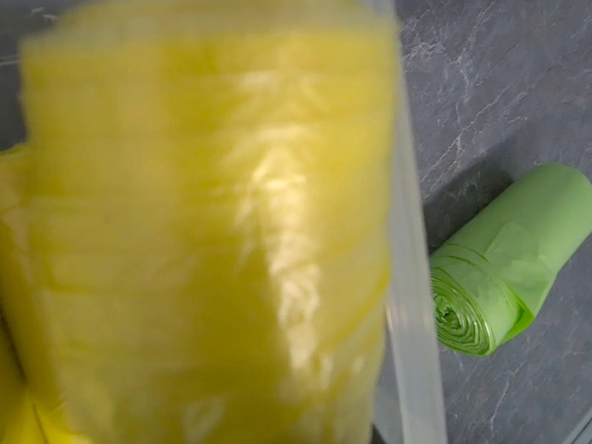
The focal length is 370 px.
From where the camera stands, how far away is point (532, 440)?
0.389 m

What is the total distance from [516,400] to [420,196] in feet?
0.749

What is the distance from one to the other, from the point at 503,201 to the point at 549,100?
0.105 m

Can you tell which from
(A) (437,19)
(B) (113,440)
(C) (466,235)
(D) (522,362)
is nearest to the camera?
(B) (113,440)

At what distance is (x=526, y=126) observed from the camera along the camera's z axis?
0.283m

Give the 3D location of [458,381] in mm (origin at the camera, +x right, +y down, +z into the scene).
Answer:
(111, 105, 292)

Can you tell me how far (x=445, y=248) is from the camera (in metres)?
0.226

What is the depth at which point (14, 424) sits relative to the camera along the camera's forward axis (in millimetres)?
79

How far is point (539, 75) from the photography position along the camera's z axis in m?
0.280

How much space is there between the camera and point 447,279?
20.9 centimetres

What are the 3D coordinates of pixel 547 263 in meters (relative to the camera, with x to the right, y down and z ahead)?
(0.133, 0.020, 0.226)

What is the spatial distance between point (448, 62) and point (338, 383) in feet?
0.671

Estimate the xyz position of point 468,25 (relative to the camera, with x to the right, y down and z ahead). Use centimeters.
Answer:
(9.8, -10.8, 22.5)

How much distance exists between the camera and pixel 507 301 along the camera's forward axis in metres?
0.210

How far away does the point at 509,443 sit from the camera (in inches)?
14.26

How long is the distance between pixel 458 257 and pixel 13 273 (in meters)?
0.204

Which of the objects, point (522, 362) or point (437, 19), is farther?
point (522, 362)

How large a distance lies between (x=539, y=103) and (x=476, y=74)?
0.267 feet

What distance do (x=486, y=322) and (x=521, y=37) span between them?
0.177m

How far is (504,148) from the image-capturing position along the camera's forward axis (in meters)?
0.270

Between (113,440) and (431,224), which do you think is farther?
(431,224)

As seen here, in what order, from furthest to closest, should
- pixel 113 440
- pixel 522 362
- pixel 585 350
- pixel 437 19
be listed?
pixel 585 350 > pixel 522 362 > pixel 437 19 > pixel 113 440

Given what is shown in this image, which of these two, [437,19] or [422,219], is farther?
[422,219]
